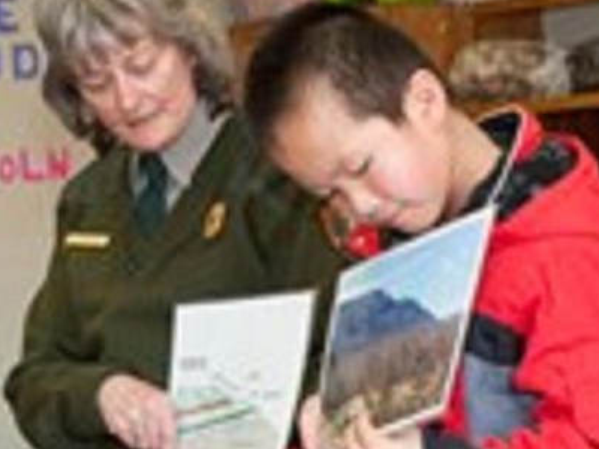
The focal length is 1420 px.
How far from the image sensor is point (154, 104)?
1.36m

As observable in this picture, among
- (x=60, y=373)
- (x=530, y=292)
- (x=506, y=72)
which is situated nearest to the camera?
(x=530, y=292)

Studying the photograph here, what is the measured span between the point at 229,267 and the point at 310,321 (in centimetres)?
20

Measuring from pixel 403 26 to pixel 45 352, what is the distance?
1.35 m

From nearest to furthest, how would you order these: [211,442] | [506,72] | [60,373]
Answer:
[211,442] → [60,373] → [506,72]

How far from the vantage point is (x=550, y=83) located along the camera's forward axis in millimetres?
2596

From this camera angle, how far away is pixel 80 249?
147cm

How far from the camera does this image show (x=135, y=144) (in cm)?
139

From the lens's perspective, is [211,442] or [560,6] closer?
[211,442]

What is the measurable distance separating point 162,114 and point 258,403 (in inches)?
13.0

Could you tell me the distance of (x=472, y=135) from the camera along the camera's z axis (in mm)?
1059

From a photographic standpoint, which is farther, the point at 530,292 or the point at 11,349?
the point at 11,349

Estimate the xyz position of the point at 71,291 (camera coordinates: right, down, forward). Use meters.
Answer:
(-0.24, 0.07, 1.47)

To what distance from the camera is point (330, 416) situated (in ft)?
3.48

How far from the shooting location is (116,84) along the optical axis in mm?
1364

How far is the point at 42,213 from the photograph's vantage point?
2909 millimetres

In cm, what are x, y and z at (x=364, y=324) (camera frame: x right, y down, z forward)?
(5, 7, 105)

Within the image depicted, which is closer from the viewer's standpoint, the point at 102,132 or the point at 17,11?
the point at 102,132

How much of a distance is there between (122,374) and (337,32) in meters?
0.47

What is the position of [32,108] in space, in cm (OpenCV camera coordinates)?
(-54, -24, 288)

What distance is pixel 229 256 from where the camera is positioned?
1.35 m

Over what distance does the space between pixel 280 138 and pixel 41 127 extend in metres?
1.93

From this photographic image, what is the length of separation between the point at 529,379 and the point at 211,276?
0.47 m
